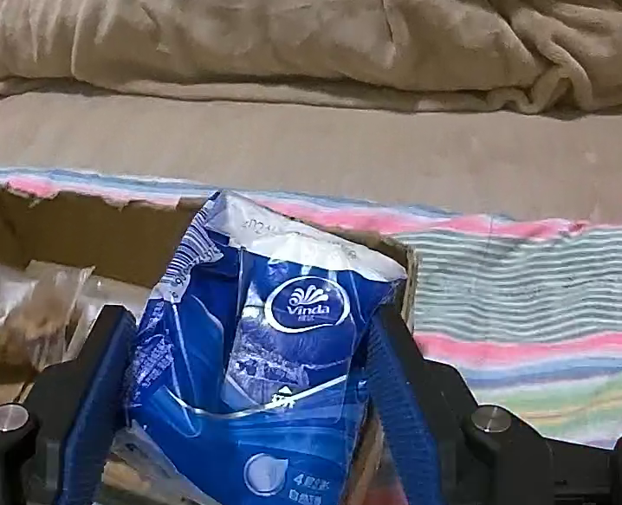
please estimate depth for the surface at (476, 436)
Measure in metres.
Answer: approx. 0.082 m
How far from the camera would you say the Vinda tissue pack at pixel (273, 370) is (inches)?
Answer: approx. 4.5 in
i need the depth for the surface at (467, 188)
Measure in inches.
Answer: approx. 14.3 in
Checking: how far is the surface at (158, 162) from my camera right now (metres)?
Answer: approx. 0.424 m
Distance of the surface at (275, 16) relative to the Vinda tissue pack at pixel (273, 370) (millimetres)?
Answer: approx. 360 mm
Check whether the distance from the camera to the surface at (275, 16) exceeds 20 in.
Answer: no
